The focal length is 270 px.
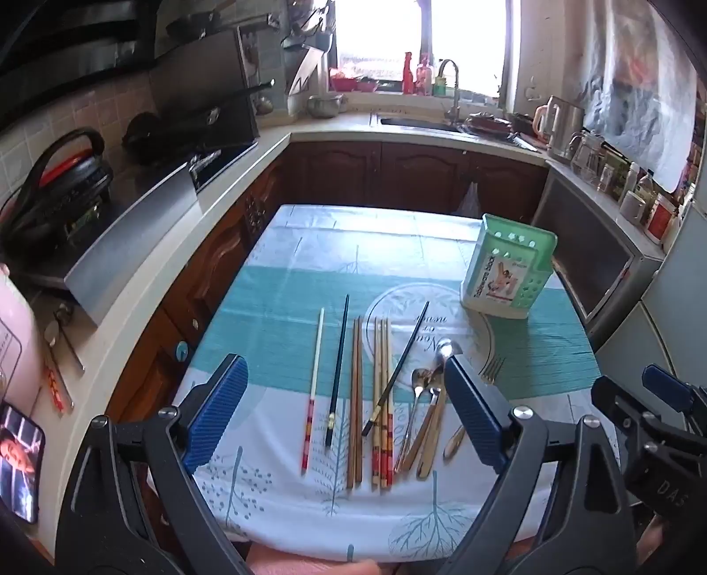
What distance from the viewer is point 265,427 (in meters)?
0.276

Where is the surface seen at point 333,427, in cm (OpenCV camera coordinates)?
(-1.6, 17.0, 27.9)

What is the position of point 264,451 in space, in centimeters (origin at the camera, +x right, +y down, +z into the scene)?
(-9.4, 19.5, 25.2)

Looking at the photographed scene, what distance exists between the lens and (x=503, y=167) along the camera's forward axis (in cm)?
89.3

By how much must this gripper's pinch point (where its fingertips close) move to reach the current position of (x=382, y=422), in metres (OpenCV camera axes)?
(0.041, 0.129, 0.148)

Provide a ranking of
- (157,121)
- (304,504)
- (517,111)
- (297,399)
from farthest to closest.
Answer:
(517,111)
(157,121)
(297,399)
(304,504)

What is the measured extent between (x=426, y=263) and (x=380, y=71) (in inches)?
53.24

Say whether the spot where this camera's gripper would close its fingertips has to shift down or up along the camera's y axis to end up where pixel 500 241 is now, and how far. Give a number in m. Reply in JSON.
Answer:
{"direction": "up", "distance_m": 0.085}

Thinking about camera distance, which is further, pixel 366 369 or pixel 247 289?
pixel 247 289

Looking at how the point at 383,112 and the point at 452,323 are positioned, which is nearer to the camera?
the point at 452,323

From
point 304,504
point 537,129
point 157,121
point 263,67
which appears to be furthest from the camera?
point 537,129

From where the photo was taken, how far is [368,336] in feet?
1.247

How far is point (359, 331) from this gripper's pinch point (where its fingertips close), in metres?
0.261

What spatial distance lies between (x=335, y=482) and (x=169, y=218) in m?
0.495

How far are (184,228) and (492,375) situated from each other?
1.881ft

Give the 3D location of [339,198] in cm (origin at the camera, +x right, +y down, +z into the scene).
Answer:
(-3.2, -32.0, 105.1)

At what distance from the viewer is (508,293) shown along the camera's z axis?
0.363 metres

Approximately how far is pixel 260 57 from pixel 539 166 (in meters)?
1.240

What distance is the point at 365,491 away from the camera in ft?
0.717

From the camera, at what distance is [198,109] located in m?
0.716

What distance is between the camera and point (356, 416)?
0.945 ft

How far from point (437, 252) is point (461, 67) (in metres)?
1.380

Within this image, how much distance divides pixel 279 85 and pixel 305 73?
0.448 feet

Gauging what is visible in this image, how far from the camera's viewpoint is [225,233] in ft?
1.801

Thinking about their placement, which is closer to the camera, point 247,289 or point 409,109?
point 247,289

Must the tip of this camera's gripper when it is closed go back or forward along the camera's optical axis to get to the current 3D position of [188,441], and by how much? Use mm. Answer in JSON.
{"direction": "back", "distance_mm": 70}

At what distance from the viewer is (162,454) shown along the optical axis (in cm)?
4.9
